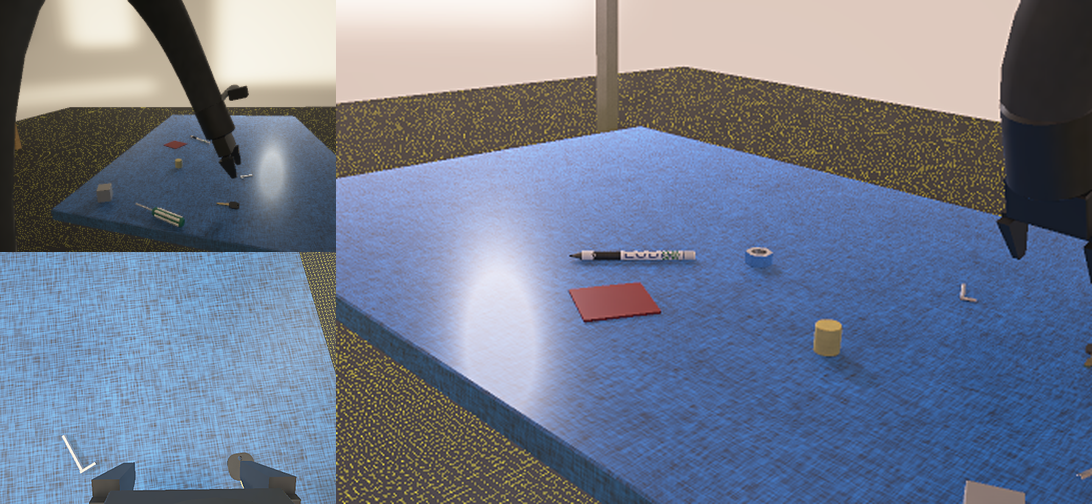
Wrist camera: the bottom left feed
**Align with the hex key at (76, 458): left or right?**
left

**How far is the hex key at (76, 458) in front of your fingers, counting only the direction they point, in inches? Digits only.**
2.3

